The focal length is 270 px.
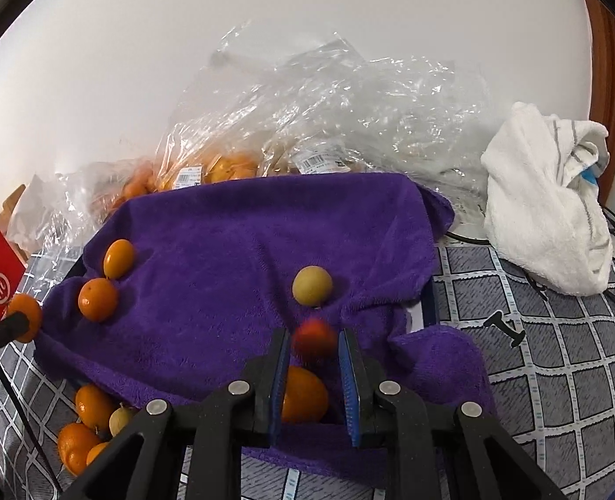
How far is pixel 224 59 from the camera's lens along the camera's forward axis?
0.304 m

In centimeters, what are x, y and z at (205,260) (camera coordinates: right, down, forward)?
(-8.9, 0.8, 22.2)

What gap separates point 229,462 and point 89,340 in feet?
0.714

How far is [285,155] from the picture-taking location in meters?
0.282

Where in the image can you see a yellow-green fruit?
(312, 285)

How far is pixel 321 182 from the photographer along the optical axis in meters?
0.233

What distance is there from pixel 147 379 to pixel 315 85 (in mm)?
351

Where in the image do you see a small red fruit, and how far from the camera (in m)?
(313, 340), 0.126 m

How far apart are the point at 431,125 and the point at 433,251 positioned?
202 mm

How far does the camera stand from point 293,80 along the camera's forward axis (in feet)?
0.994

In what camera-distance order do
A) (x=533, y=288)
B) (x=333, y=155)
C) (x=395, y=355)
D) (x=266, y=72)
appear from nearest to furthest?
(x=395, y=355) < (x=533, y=288) < (x=333, y=155) < (x=266, y=72)

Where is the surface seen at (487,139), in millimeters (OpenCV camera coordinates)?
(222, -142, 262)

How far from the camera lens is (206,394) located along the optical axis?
0.430 ft

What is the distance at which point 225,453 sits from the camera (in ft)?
0.155

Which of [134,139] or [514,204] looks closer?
[514,204]

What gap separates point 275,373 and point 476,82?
414mm

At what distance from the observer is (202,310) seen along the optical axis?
180 mm

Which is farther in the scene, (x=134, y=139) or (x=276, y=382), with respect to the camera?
(x=134, y=139)

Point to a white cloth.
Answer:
(547, 206)

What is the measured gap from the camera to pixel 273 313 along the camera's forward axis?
0.164 m

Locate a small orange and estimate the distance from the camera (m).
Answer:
[303, 394], 0.104 m
